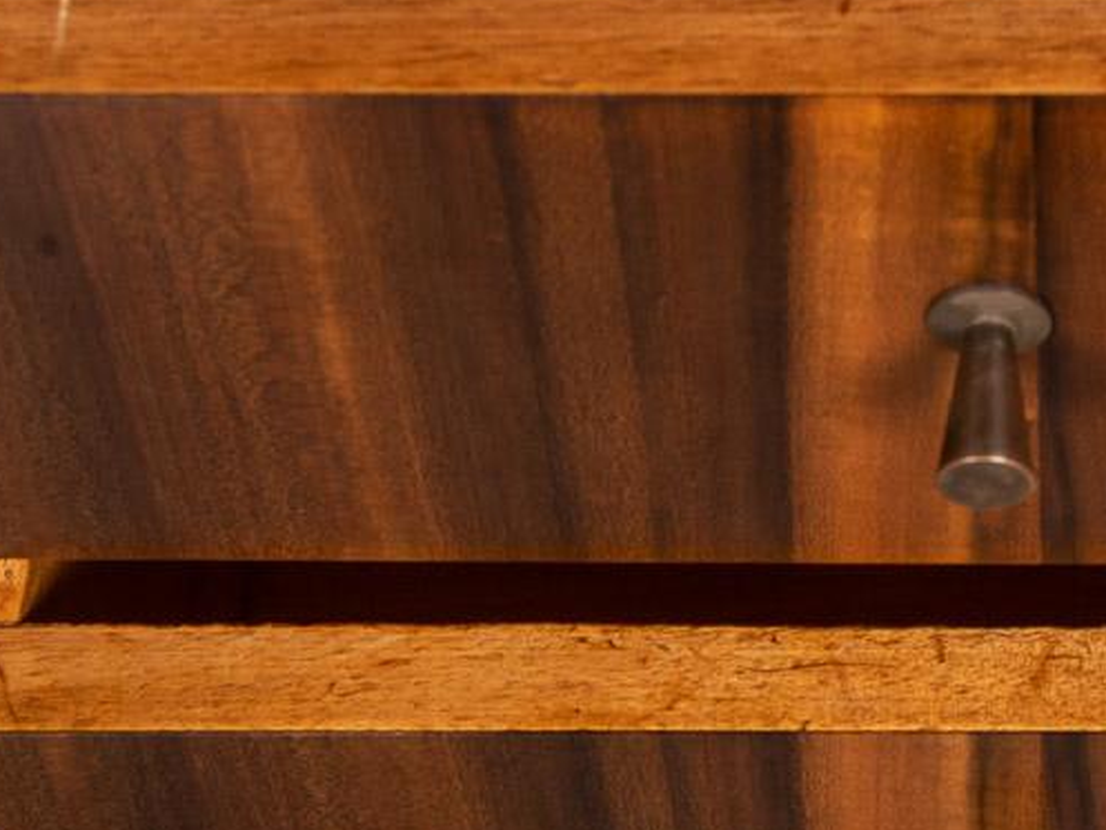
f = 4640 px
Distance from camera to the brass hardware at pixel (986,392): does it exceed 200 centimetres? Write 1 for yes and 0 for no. 0
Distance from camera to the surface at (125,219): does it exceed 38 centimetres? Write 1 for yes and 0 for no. 1
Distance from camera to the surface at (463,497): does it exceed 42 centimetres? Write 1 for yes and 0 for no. 1
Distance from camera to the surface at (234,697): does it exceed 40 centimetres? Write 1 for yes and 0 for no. 1
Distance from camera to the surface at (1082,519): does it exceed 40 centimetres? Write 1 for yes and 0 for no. 1
